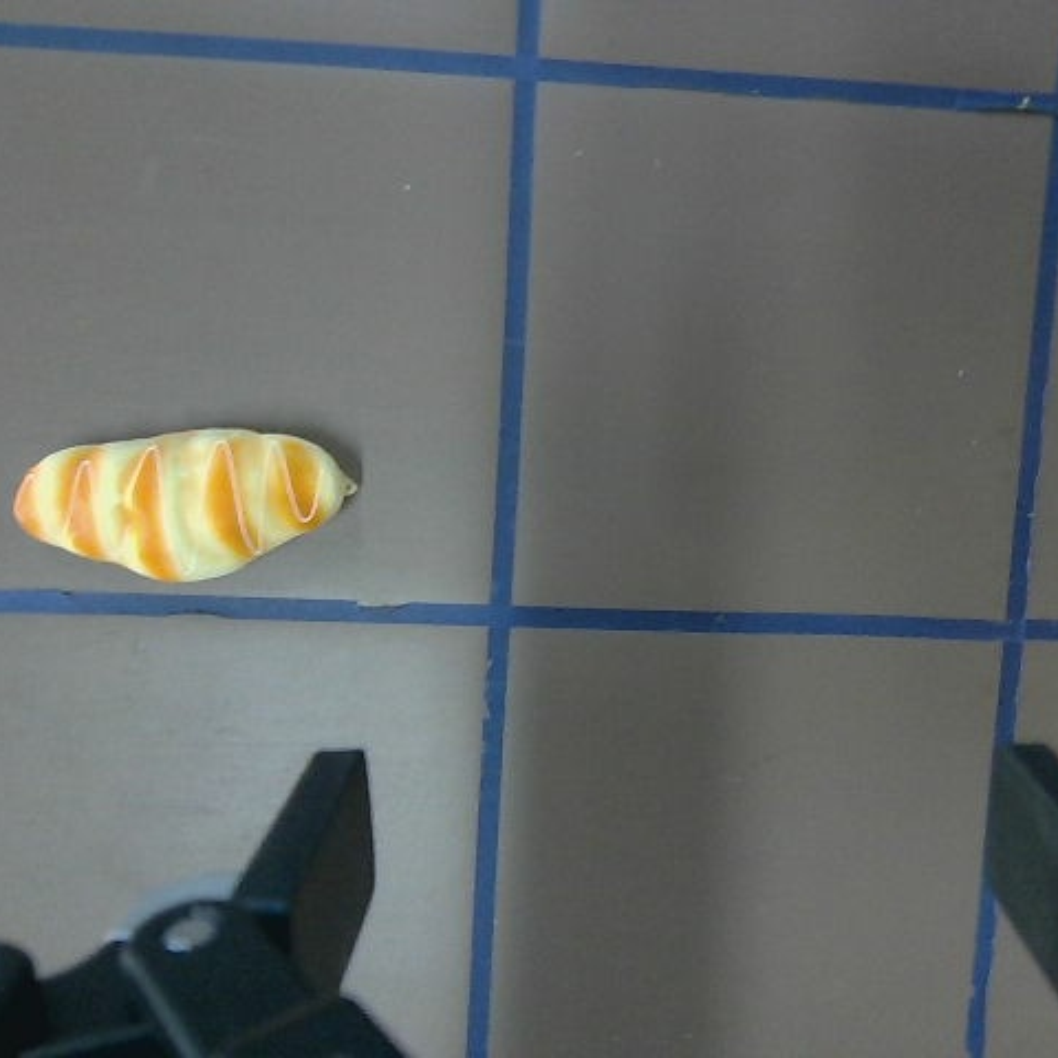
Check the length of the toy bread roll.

5.4 inches

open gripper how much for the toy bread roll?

2.4 inches

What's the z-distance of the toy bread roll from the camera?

16.4 inches

